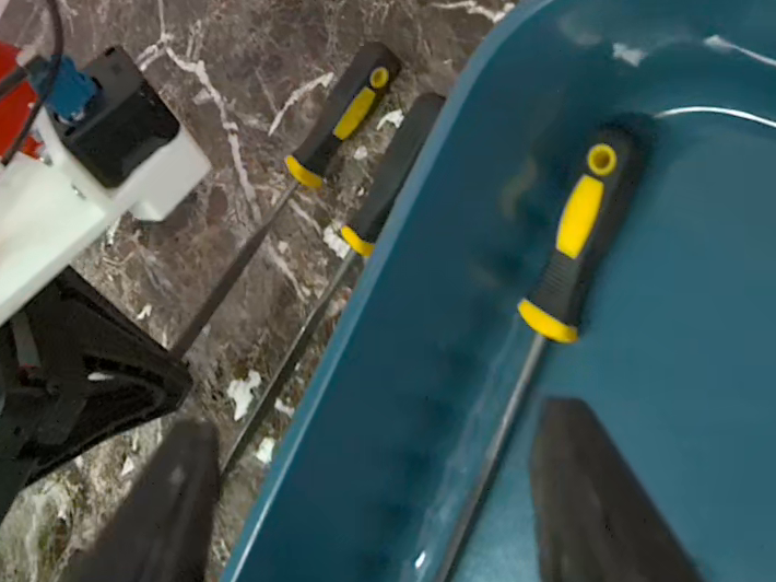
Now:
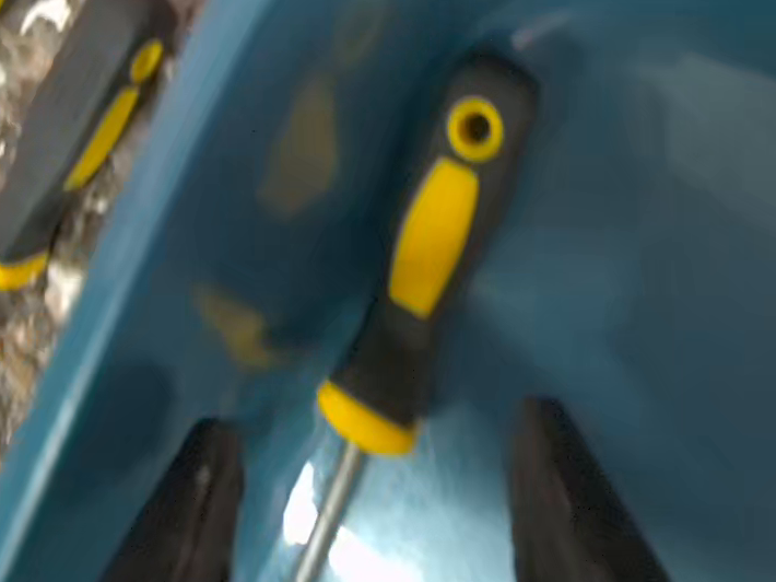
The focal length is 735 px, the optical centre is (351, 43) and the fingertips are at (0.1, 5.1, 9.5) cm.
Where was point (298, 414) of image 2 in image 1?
[506, 319]
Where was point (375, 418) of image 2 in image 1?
[553, 320]
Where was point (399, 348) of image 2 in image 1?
[560, 278]
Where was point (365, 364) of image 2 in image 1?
[546, 290]
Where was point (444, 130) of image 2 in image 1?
[586, 161]
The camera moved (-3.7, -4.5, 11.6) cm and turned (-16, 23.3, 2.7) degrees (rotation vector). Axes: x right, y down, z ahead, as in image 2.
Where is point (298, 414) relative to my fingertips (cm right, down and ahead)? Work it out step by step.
Same point in image 1: (506, 319)
Lens distortion: small
With the camera's turn undone = (506, 319) rotated by (16, -23.3, -2.7) degrees = (208, 99)
Shift in y = 99 − 414 = -315 px
Pixels from centre = 99 − 43 = 56 px
Depth = (focal length × move down − pixels from centre × move ahead) ÷ shift = (735 × (-4.5) − 56 × 11.6) ÷ (-315) = (-3307.5 − 649.6) ÷ (-315) = -3957.1 ÷ (-315) = 12.6 cm
Right of the camera ≈ -0.9 cm
Down from the camera ≈ 5.9 cm
Offset = (right, down, depth) − fingertips = (-0.9, 5.9, 12.6) − (0.1, 5.1, 9.5) = (-1.0, 0.8, 3.1) cm
Between the fingers? no
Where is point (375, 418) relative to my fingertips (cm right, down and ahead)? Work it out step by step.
Same point in image 1: (553, 320)
Lens distortion: small
With the camera's turn undone = (553, 320) rotated by (16, -23.3, -2.7) degrees = (251, 94)
Shift in y = 94 − 418 = -324 px
Pixels from centre = 94 − 43 = 51 px
Depth = (focal length × move down − pixels from centre × move ahead) ÷ shift = (735 × (-4.5) − 51 × 11.6) ÷ (-324) = (-3307.5 − 591.6) ÷ (-324) = -3899.1 ÷ (-324) = 12.0 cm
Right of the camera ≈ 0.4 cm
Down from the camera ≈ 5.7 cm
Offset = (right, down, depth) − fingertips = (0.4, 5.7, 12.0) − (0.1, 5.1, 9.5) = (0.3, 0.6, 2.5) cm
Between the fingers? no
